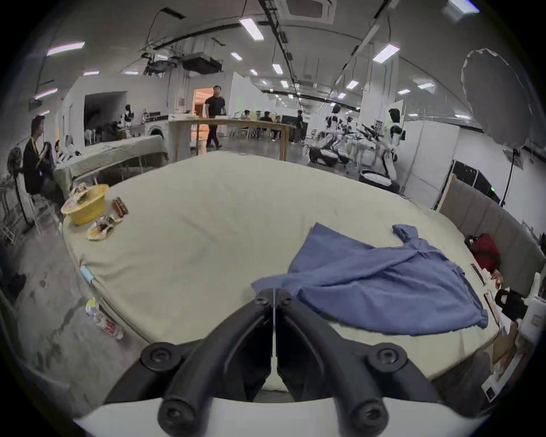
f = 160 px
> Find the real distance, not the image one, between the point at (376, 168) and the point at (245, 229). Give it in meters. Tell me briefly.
approx 4.93 m
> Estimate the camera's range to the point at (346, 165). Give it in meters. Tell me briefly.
The point at (346, 165) sits about 4.18 m away.
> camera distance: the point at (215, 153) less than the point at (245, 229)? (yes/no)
No.
